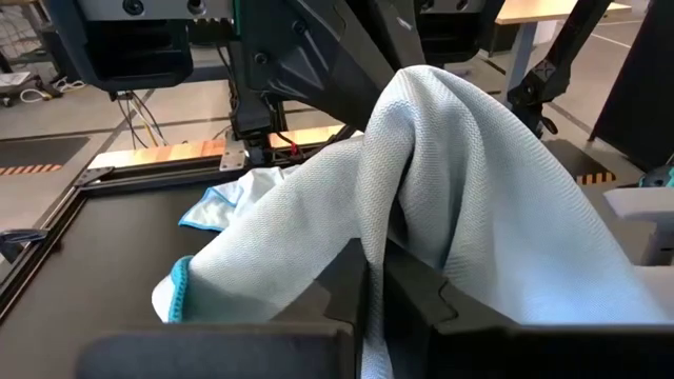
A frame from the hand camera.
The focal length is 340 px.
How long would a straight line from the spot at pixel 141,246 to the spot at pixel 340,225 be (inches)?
23 in.

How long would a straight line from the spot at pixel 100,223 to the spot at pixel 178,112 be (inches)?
109 in.

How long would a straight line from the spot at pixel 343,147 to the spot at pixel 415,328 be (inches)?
2 in.

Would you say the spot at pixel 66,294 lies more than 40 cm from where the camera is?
Yes.

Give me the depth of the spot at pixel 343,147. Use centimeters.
10 cm.

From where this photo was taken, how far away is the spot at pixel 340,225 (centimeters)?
11 cm.

